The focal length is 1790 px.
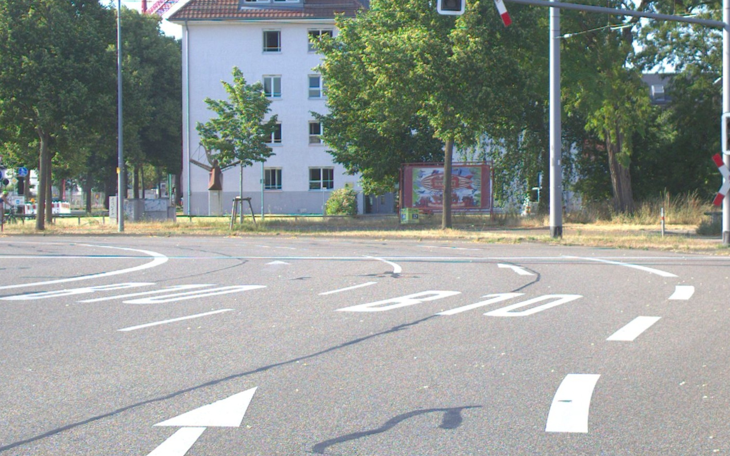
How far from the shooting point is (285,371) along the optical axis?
13.9 meters

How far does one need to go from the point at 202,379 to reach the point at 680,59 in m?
57.4

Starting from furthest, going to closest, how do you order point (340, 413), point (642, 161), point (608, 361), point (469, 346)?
point (642, 161)
point (469, 346)
point (608, 361)
point (340, 413)

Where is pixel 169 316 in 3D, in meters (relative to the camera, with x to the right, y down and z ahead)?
(-2.09, 0.94, 19.09)

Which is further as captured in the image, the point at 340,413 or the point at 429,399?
the point at 429,399

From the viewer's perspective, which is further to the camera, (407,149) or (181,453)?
(407,149)

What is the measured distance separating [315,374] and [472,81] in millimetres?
41708

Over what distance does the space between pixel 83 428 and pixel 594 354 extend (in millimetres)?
5830

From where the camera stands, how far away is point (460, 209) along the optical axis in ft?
187

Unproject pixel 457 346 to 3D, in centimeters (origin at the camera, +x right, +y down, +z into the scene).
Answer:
(82, 106, 1599)

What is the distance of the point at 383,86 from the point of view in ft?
190

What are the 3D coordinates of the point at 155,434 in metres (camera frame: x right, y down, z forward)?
(-1.23, 1.20, 10.53)

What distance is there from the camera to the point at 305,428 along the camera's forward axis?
425 inches

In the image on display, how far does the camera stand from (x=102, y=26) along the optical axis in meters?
67.1

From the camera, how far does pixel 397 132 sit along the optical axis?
6878 centimetres

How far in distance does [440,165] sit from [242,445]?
194 feet

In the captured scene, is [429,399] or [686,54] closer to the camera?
[429,399]

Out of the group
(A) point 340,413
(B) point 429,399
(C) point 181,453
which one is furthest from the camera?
(B) point 429,399

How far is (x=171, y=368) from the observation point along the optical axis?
552 inches

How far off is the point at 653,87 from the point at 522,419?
50762 mm

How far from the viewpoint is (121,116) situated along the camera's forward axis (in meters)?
67.7

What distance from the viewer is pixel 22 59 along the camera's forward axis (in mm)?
66055

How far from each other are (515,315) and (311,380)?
6711 millimetres
